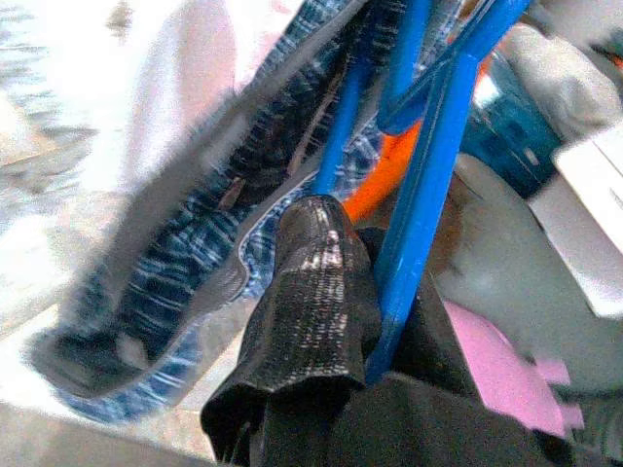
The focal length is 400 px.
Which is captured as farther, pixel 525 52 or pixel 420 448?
pixel 525 52

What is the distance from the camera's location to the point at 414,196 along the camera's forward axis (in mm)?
71

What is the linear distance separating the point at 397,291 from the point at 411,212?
1.4 cm

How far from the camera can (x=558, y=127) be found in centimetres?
84.4

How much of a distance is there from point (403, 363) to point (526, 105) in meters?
0.95

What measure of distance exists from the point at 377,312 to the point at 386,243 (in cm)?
1.5

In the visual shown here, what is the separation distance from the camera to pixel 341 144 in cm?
16.1

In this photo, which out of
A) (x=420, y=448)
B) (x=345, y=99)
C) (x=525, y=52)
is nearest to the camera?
(x=420, y=448)

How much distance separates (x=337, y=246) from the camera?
0.223ft

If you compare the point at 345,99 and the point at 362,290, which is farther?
the point at 345,99

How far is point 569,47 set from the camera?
34.85 inches

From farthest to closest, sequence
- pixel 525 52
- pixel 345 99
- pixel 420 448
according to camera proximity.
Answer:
1. pixel 525 52
2. pixel 345 99
3. pixel 420 448

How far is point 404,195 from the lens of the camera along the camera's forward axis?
73 mm

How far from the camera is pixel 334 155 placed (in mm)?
160

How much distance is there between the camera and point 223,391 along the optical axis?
62 millimetres

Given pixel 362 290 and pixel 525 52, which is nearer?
pixel 362 290

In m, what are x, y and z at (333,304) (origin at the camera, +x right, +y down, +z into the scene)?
(0.003, 0.011, 0.057)

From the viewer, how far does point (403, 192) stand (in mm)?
74

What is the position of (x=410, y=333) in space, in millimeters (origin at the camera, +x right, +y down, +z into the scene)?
(16, 17, 64)

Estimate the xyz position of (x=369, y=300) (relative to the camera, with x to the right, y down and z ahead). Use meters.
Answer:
(0.009, 0.012, 0.062)

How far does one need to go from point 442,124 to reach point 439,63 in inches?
0.93

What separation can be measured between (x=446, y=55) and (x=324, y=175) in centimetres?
7.5

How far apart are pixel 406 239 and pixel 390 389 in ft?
0.08
